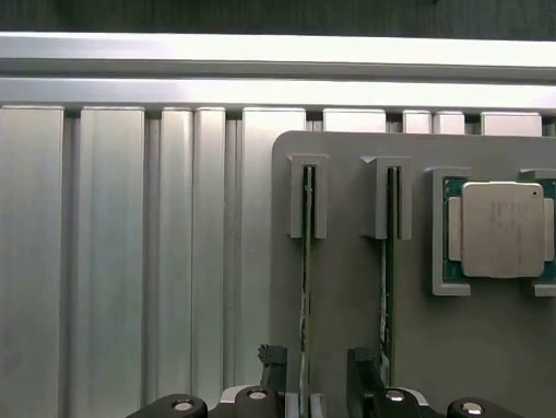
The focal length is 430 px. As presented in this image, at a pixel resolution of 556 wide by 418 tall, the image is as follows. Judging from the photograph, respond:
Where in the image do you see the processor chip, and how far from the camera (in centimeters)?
[499, 230], 18.8 centimeters

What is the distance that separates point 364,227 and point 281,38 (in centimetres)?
10.2

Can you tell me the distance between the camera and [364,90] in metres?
0.213

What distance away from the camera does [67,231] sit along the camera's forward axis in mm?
215

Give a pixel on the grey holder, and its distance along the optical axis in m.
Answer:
(495, 369), 0.201 m

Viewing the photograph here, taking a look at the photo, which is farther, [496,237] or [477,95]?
[477,95]

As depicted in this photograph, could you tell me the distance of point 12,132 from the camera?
0.700 ft

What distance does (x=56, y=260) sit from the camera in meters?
0.213

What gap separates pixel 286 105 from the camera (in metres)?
0.213

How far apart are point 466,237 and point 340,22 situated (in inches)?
38.94

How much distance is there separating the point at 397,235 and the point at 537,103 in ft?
0.354

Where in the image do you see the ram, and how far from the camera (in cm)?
(305, 282), 18.4 cm

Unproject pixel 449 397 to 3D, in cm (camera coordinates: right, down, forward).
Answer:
(8.1, 8.9, 20.1)

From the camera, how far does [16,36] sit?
8.41 inches

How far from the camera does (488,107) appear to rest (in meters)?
0.211

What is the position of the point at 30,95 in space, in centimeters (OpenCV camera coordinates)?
(-12.2, -5.6, 21.3)

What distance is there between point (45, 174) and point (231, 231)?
0.095 meters

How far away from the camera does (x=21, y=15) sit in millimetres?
1050
